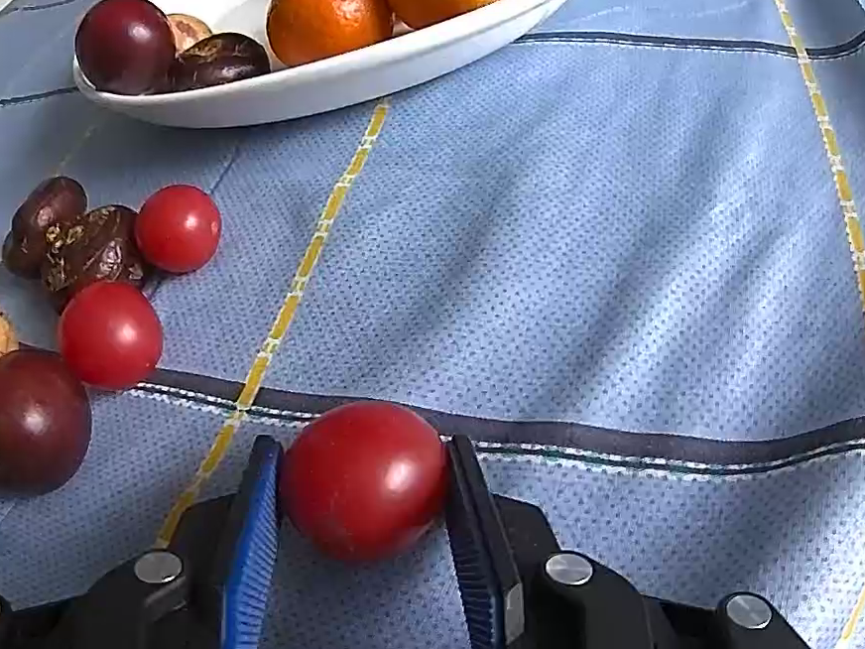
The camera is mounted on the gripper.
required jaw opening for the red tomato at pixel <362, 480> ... 3.1 cm.
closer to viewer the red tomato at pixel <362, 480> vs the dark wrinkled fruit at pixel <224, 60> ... The red tomato.
